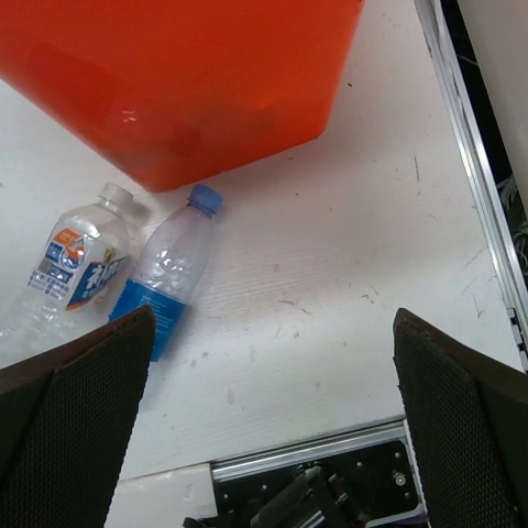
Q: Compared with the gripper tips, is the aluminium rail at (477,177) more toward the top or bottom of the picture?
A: The aluminium rail at (477,177) is nearer the top of the picture than the gripper tips.
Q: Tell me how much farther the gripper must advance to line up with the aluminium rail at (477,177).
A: Approx. 31.9 cm.
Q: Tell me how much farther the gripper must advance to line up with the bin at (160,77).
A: Approx. 18.9 cm.
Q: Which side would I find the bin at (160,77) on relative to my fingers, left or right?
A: Going by the photo, left.
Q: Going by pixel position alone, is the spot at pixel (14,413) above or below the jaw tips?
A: The spot at pixel (14,413) appears below the jaw tips in the photo.
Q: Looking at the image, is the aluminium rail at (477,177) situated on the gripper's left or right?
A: Right, that's it.
